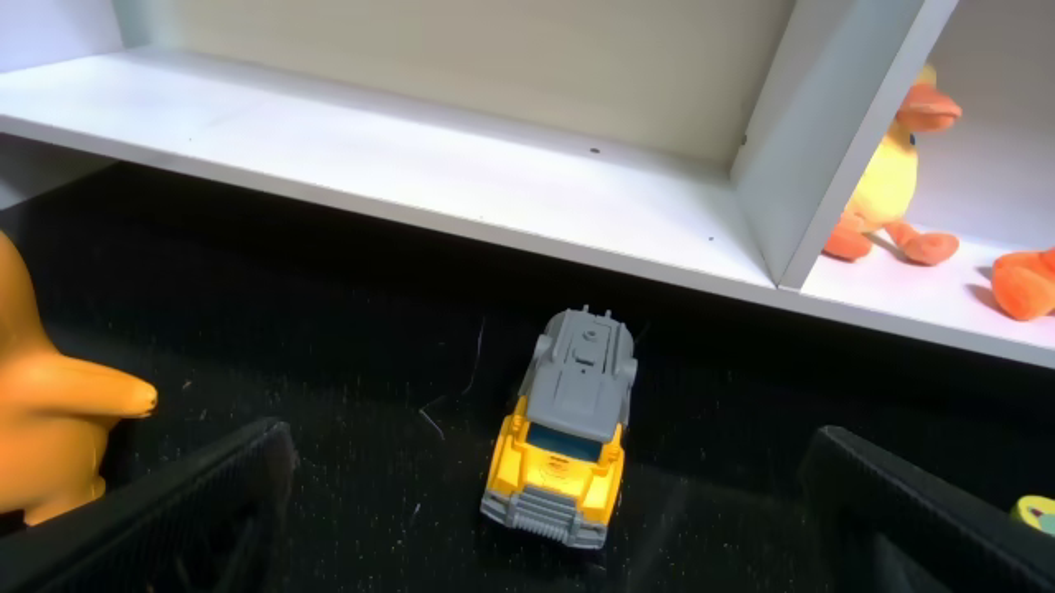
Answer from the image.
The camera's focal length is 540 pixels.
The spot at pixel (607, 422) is 6.2 centimeters above the table.
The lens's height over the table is 22.6 centimeters.
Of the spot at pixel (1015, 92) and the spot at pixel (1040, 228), the spot at pixel (1040, 228) is lower.
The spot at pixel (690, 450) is 0.0 centimeters above the table.
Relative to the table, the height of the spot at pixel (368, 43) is 13.0 centimeters.
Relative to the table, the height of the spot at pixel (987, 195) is 11.8 centimeters.
